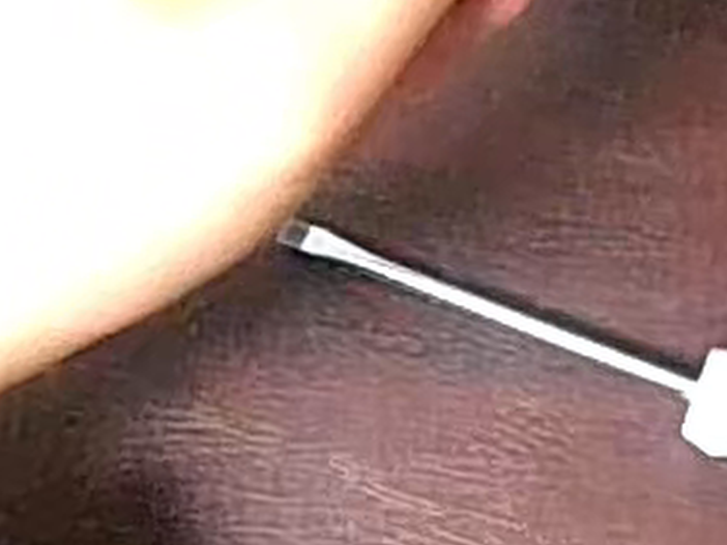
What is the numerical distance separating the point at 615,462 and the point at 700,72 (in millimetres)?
102

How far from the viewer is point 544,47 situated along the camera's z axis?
1.243 feet

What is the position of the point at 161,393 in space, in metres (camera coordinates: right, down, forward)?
(-0.044, 0.027, 0.349)

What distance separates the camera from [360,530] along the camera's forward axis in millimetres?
344

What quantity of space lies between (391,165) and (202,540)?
9.6 cm

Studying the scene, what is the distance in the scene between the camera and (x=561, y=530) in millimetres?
340

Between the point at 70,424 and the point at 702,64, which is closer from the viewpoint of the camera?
the point at 70,424

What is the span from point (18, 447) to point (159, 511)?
0.108ft

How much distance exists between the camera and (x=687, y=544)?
339 millimetres

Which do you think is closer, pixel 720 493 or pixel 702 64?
pixel 720 493

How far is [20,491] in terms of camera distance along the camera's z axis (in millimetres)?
336

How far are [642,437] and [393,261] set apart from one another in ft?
0.230

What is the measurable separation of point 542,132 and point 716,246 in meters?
0.051

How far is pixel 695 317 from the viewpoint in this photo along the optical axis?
35.4 cm

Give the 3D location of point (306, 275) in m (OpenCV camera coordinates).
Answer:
(-0.013, 0.001, 0.356)

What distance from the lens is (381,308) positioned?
35.5cm

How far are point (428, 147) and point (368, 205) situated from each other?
0.022 metres

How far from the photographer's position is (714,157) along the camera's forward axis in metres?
0.369

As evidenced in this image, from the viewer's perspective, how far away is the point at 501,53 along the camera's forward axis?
14.86 inches

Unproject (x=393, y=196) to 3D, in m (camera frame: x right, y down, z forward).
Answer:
(0.007, -0.018, 0.363)
